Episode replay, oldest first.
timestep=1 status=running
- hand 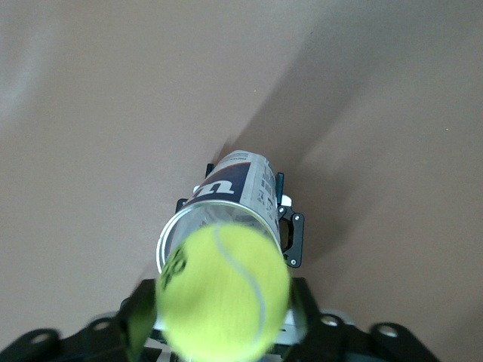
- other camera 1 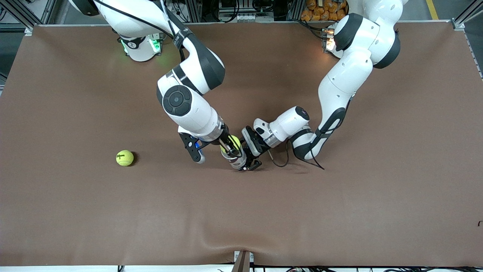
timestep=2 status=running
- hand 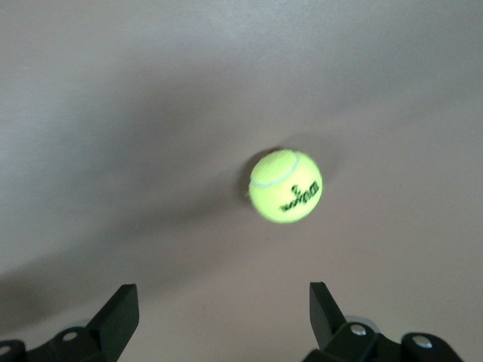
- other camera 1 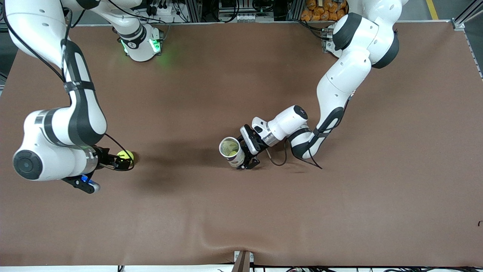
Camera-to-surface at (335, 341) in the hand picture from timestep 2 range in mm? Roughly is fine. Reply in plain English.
Maybe 99 millimetres.
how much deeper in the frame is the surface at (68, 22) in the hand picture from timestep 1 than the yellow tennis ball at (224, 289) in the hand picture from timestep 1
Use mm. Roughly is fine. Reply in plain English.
Depth difference is 203 millimetres.
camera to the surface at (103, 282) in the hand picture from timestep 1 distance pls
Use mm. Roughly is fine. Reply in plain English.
Roughly 449 millimetres from the viewpoint.
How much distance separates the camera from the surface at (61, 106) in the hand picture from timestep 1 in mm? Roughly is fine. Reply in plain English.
It's 363 millimetres away.
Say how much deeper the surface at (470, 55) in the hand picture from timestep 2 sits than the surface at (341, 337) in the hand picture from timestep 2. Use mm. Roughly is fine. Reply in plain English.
The gap is 173 millimetres.
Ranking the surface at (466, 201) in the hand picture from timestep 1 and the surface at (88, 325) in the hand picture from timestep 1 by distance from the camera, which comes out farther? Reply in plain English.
The surface at (466, 201) in the hand picture from timestep 1 is the more distant one.
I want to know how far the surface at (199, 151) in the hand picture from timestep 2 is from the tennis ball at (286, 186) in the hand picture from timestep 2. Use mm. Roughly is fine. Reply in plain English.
I'd say 96 millimetres.
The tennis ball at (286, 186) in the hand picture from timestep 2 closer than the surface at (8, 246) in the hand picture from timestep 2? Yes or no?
Yes
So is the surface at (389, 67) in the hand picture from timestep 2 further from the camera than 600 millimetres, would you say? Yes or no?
No
